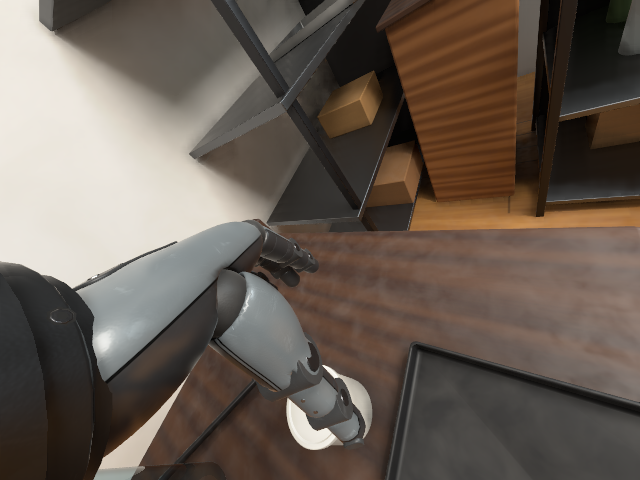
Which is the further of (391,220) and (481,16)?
(391,220)

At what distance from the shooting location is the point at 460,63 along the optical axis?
0.828 metres

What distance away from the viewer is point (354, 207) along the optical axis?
83.1 centimetres

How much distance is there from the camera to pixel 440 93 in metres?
0.929

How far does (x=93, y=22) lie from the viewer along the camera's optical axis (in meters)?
0.667

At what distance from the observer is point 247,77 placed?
105.7cm

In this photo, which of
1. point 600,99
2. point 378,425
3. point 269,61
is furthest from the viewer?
point 600,99

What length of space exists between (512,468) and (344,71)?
1874mm

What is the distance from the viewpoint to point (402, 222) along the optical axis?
4.100ft

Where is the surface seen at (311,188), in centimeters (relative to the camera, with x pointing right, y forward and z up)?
(-4.0, 109.5, 24.5)

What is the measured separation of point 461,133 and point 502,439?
112.2cm

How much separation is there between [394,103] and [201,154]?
92.0 cm

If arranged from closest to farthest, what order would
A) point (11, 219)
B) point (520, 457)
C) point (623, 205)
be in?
1. point (520, 457)
2. point (11, 219)
3. point (623, 205)

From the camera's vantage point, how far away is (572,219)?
1.006 metres

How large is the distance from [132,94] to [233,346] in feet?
3.291

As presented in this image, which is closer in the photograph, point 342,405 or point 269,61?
point 342,405

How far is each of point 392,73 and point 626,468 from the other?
164.0 cm

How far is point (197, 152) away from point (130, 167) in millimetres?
208

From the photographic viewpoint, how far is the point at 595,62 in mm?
791

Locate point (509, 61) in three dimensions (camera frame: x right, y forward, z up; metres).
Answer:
(0.640, 0.778, 0.603)

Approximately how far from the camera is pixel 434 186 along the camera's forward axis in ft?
4.370

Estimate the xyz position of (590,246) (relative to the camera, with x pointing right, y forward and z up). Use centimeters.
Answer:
(38.5, 32.8, -0.9)

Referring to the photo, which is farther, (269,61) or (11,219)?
(11,219)
